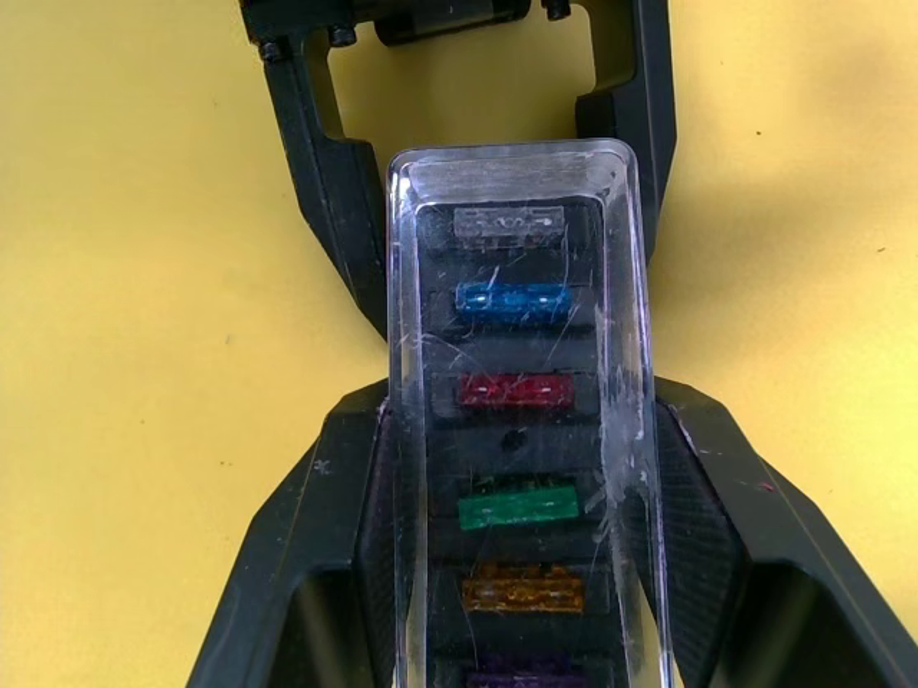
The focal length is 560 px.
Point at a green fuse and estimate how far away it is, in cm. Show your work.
Position in the image: (518, 505)
Opposite edges: (459, 512), (576, 499)
Apparent size = √((576 - 459)² + (512 - 499)²) = 118 px
Physical size ≈ 1.7 cm
Depth = focal length × physical size / apparent size = 560 × 1.7 / 118 = 8.1 cm
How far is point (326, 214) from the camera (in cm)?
11.3
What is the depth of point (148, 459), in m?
0.131
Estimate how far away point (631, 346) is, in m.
0.084
